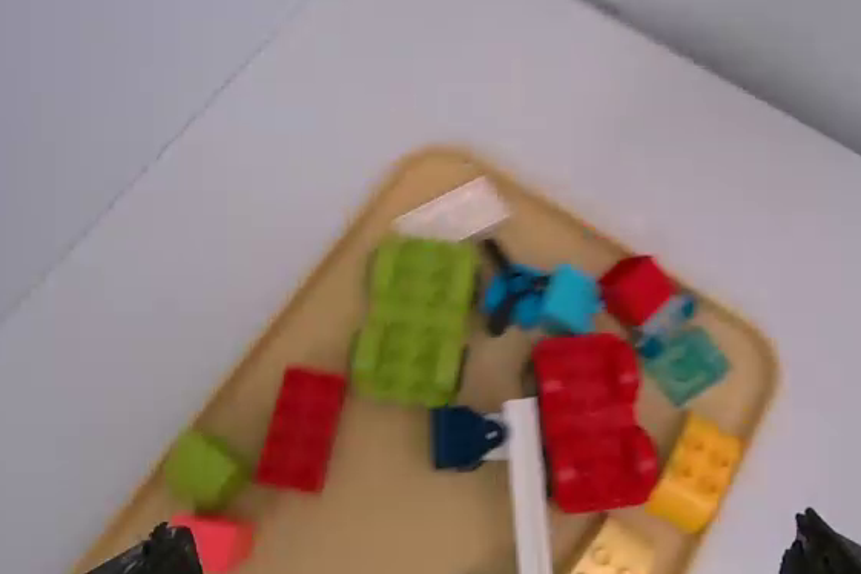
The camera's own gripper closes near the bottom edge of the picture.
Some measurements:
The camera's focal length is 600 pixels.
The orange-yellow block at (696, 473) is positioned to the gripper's right.
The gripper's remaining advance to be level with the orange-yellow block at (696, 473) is 189 mm.
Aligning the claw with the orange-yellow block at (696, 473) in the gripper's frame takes 113 mm to the right and 132 mm down.
